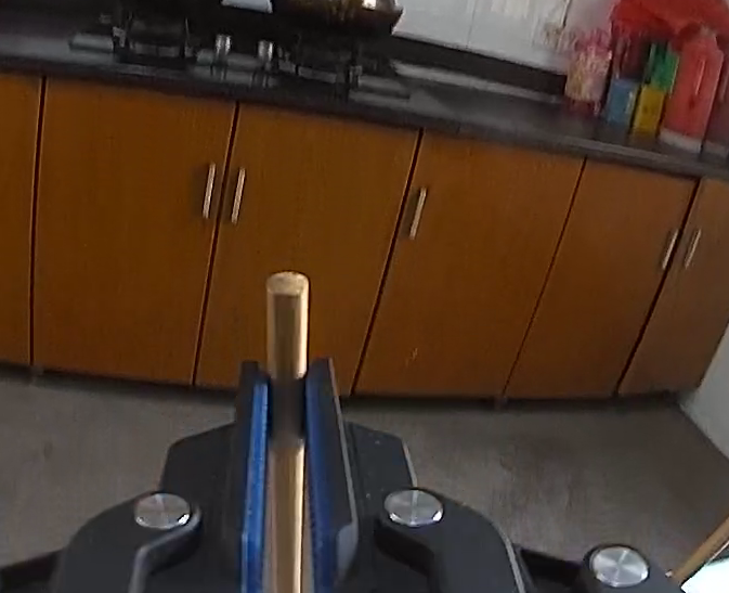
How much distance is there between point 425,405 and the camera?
1780 mm

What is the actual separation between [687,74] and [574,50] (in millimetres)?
390

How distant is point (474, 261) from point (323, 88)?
52.7cm

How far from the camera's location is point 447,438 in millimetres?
1667

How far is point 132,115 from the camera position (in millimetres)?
1181

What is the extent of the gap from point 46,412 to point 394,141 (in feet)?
3.197

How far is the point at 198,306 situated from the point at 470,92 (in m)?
0.914

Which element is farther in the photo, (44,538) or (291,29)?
(291,29)

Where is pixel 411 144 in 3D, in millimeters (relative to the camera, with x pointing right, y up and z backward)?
(99, 311, -1350)

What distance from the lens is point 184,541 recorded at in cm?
7.5

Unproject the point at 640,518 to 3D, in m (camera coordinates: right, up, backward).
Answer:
(0.703, -0.570, -1.519)

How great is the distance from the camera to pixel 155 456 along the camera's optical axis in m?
1.355

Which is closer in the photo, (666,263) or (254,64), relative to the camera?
(254,64)

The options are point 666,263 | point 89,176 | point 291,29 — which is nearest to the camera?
point 89,176

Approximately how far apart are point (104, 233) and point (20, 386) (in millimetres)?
459

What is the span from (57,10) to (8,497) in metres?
1.224

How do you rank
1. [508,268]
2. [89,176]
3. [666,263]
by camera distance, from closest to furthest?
[89,176], [508,268], [666,263]

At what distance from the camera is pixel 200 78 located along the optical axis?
3.904ft

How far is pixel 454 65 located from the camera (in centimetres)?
186.7

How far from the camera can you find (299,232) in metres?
1.386

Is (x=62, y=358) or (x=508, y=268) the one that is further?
(x=508, y=268)

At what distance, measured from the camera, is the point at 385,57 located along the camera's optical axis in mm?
1811

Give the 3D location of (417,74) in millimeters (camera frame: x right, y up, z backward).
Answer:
(157, 617, -1792)
